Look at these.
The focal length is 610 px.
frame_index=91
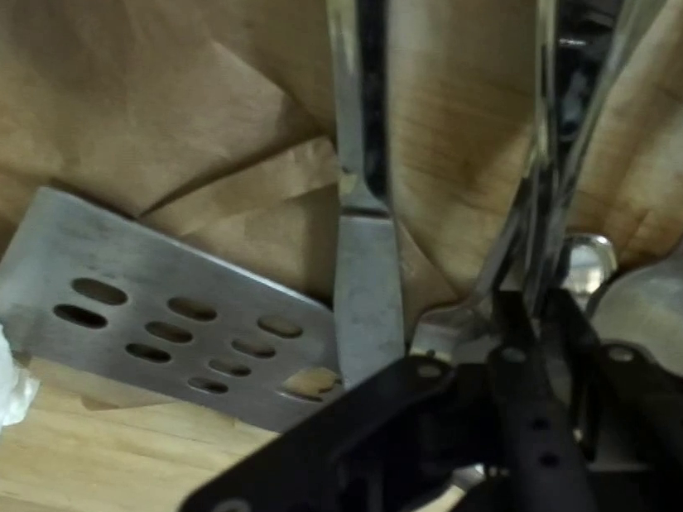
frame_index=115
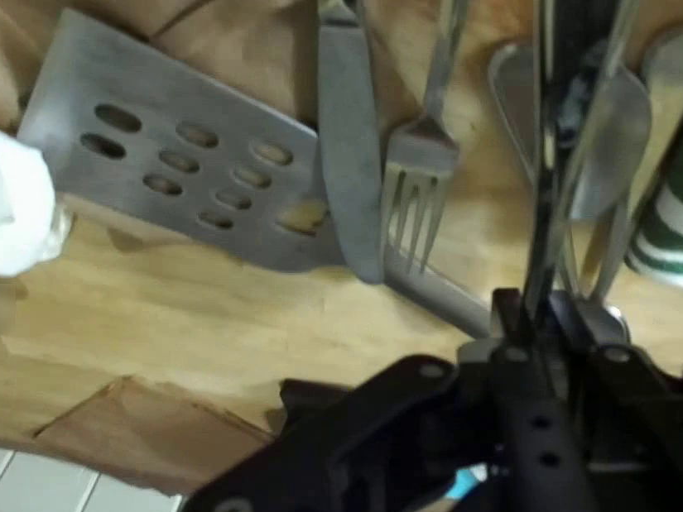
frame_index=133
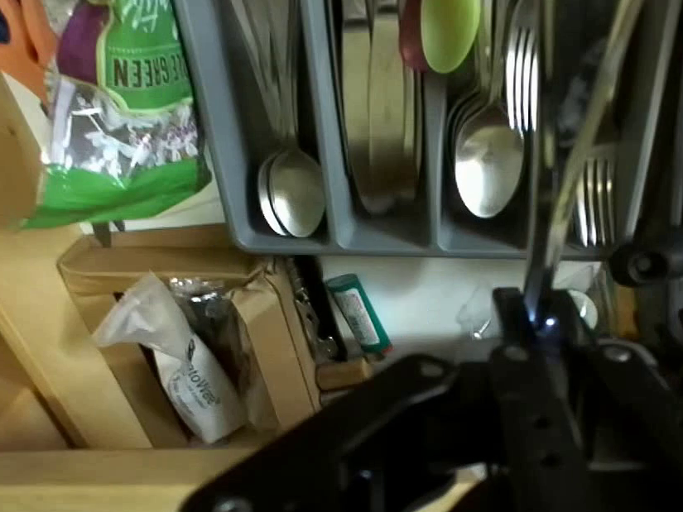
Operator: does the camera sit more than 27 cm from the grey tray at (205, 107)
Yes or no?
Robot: yes
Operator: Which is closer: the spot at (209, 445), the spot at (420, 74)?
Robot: the spot at (420, 74)
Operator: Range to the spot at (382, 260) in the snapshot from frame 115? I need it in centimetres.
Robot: 26.2 cm
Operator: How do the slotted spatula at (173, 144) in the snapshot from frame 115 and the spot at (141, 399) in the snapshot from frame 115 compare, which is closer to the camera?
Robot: the slotted spatula at (173, 144) in the snapshot from frame 115
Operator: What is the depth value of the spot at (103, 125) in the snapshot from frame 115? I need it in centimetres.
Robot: 22.4 cm
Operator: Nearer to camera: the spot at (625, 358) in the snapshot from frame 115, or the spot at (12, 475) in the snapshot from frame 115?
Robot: the spot at (625, 358) in the snapshot from frame 115
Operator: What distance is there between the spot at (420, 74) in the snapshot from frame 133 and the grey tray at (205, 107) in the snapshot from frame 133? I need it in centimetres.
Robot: 12.5 cm
